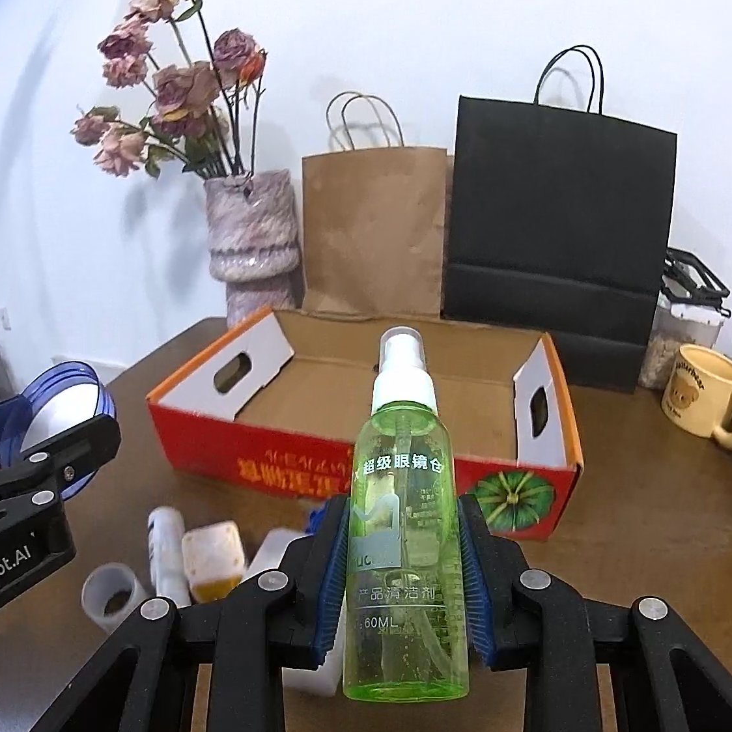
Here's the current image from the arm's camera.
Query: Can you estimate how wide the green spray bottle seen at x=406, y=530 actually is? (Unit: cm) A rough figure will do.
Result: 3 cm.
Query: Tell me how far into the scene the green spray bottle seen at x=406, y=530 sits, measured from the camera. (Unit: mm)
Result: 94 mm.
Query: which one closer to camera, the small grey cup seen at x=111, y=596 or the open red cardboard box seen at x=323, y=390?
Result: The small grey cup.
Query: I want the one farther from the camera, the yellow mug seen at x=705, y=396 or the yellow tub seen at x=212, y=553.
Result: The yellow mug.
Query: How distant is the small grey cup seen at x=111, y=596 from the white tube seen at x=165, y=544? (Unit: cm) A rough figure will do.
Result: 6 cm.
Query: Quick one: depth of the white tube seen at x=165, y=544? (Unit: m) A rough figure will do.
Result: 0.21 m.
